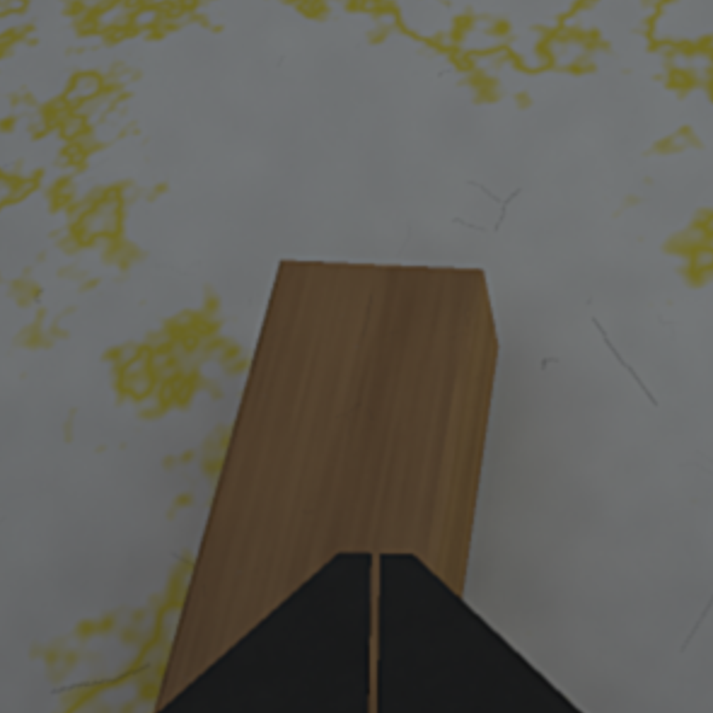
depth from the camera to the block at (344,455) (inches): 7
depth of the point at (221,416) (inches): 9
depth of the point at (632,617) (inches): 8
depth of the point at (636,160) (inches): 10
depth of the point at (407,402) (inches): 7
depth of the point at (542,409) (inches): 9
